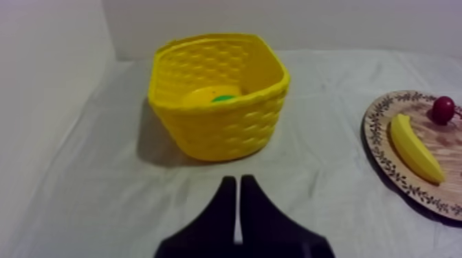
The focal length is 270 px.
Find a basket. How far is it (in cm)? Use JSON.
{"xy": [220, 113], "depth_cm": 31.2}
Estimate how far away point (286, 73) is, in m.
0.35
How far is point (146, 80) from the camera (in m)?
0.60
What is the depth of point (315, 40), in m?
0.66
